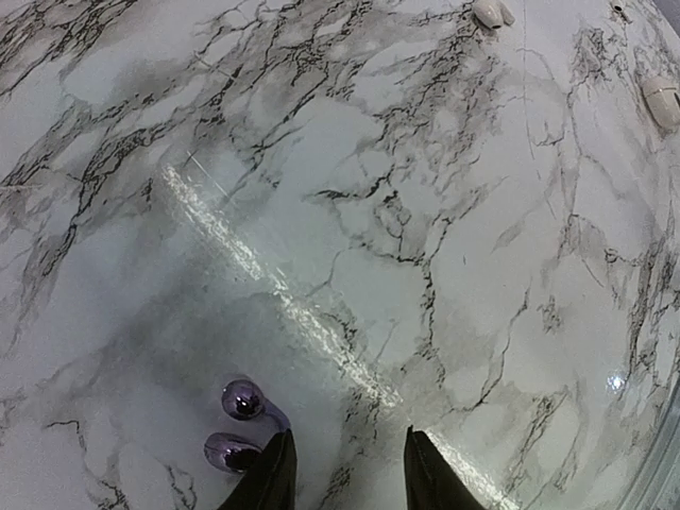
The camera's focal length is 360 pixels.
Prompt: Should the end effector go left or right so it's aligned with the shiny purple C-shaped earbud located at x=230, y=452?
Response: left

